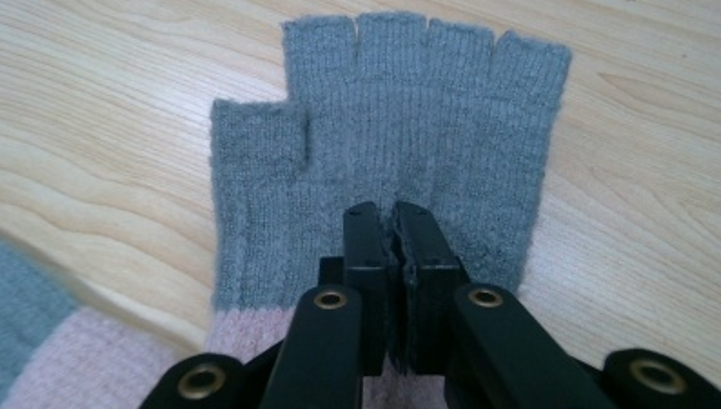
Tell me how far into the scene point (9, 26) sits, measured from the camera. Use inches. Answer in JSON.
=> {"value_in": 8}
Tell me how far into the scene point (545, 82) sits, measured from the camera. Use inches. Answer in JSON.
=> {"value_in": 5}
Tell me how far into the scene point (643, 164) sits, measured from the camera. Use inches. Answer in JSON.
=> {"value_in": 7}
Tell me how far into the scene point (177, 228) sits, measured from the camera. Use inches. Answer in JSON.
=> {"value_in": 7}
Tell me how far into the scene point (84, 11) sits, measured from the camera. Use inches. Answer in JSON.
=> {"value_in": 9}
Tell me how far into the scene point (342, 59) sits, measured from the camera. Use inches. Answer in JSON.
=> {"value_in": 6}
